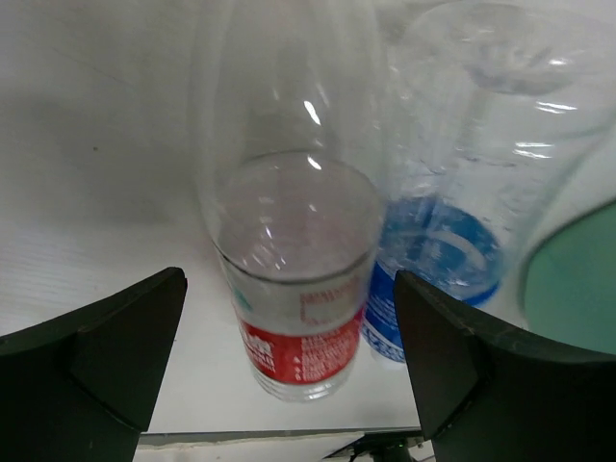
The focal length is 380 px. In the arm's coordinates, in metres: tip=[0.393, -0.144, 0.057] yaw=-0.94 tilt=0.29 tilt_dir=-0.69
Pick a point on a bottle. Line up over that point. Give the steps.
Bottle: at (287, 82)
Where the gripper would land: (287, 277)
Error right in the image ≈ 0.012 m
Error up in the image ≈ 0.059 m
Image right, in the arm's axes = (cos(yaw), sin(yaw)) = (cos(-0.94), sin(-0.94)) = (0.590, -0.808)
Image up, in the arm's axes = (-sin(yaw), cos(yaw)) = (0.808, 0.590)
Move = error right × image right + error up × image up = 0.012 × (0.590, -0.808) + 0.059 × (0.808, 0.590) = (0.055, 0.025) m
New position = tip + move = (0.393, -0.144) + (0.055, 0.025) = (0.448, -0.119) m
Length of the move = √(0.055² + 0.025²) = 0.060 m
Already lined up (within 0.02 m)? 0.060 ≥ 0.02, so no
